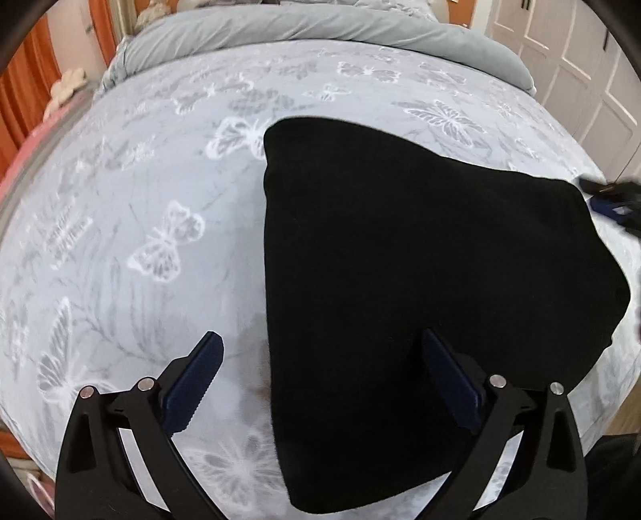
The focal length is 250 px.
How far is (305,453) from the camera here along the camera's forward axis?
0.092 metres

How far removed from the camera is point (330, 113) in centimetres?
26.8

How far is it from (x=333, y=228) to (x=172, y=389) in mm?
114

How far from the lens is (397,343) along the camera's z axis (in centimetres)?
11.2

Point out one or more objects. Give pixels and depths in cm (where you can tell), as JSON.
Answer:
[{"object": "grey duvet", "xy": [320, 24]}, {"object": "black pants", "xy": [421, 280], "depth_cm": 12.6}]

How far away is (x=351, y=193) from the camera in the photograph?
0.492 ft

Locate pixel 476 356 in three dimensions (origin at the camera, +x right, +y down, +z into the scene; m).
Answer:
(0.086, 0.052, 0.107)

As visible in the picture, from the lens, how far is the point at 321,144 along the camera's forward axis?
0.172 meters

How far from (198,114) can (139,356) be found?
12.59 inches

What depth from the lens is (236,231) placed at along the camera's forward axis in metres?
0.178

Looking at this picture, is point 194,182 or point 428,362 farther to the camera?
point 194,182

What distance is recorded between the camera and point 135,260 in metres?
0.164

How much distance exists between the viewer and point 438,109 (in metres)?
0.299

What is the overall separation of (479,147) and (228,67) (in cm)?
53.1

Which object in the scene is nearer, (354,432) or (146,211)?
(354,432)

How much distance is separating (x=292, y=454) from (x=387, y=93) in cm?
43.5

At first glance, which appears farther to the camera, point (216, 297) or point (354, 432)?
point (216, 297)

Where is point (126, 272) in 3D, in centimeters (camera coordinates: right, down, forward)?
(-15.9, 1.0, 15.9)
